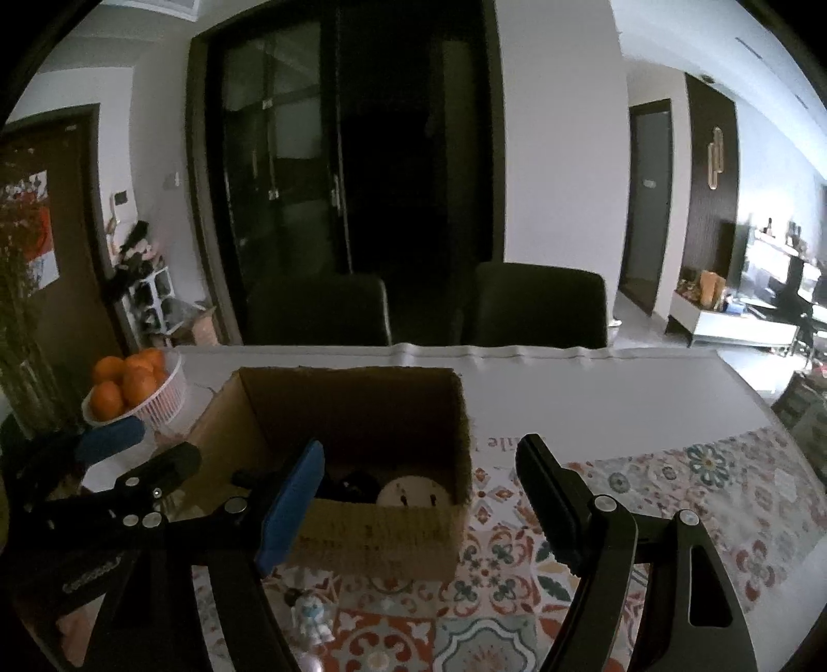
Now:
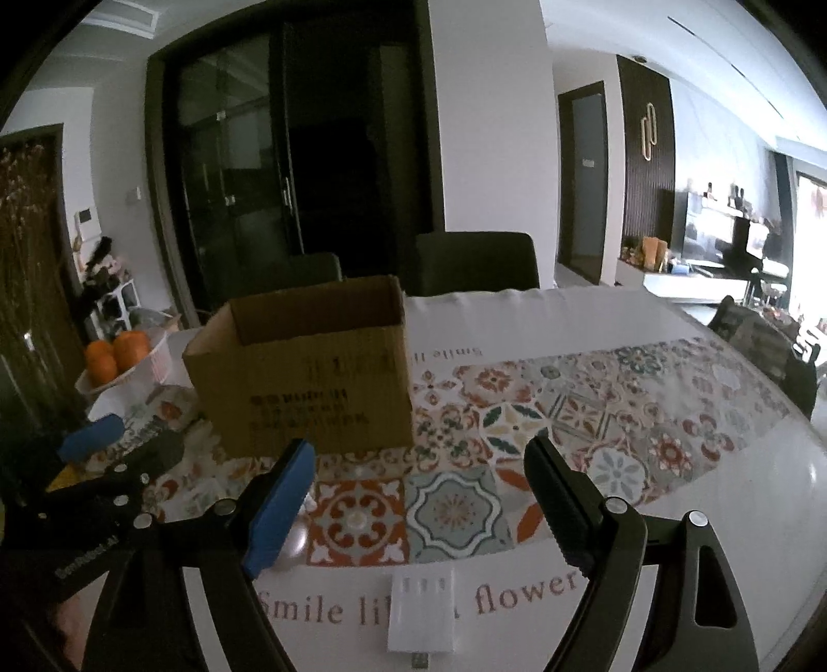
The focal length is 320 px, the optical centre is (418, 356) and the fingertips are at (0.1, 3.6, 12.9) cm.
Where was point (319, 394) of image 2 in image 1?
[344, 545]
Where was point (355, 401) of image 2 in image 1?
[390, 554]
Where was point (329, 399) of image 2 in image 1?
[357, 549]
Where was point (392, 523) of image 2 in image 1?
[416, 669]
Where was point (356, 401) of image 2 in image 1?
[392, 554]
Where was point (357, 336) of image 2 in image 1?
[403, 510]
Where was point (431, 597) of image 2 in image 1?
out of view
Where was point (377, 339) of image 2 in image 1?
[428, 517]
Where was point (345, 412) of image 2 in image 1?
[377, 558]
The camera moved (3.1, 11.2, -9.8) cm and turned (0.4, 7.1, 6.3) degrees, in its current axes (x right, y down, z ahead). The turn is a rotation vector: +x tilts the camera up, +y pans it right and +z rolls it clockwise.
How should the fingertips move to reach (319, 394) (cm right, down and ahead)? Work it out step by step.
Match in image 1: (344, 545)
Lens distortion: too large to triangulate
Depth by eye ≈ 29.3 cm
Right of the camera ≈ -9.4 cm
Down from the camera ≈ 3.7 cm
From the fingertips = (right, down, depth) − fingertips = (-9.4, 3.7, 29.3) − (0.1, 3.6, 12.9) = (-9.5, 0.1, 16.4) cm
Would the fingertips close on that exact spot? no
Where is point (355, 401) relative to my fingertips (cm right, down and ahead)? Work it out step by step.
Match in image 1: (390, 554)
Lens distortion: too large to triangulate
Depth by eye ≈ 30.2 cm
Right of the camera ≈ -6.1 cm
Down from the camera ≈ 4.4 cm
From the fingertips = (right, down, depth) − fingertips = (-6.1, 4.4, 30.2) − (0.1, 3.6, 12.9) = (-6.2, 0.8, 17.3) cm
Would the fingertips close on that exact spot? no
